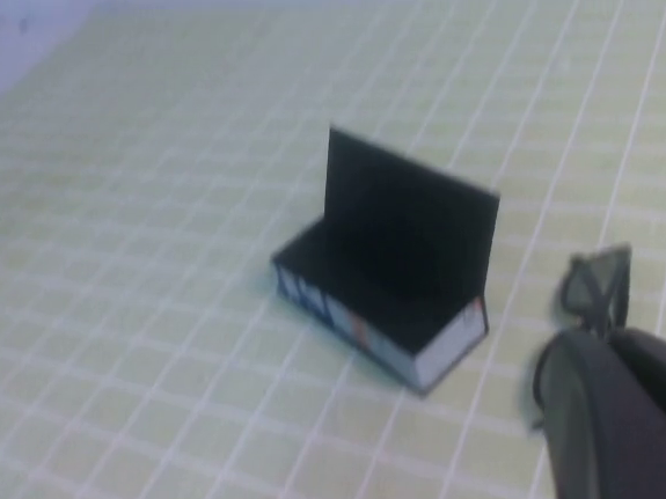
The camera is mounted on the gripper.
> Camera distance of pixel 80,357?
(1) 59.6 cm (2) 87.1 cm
1
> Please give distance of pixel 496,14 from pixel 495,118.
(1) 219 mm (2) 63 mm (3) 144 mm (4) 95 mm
1
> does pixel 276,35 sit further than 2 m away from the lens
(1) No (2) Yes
1
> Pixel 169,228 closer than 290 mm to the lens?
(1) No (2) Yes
1
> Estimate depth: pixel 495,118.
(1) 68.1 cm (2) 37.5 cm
1
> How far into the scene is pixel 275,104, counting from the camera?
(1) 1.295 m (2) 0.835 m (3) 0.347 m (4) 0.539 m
2
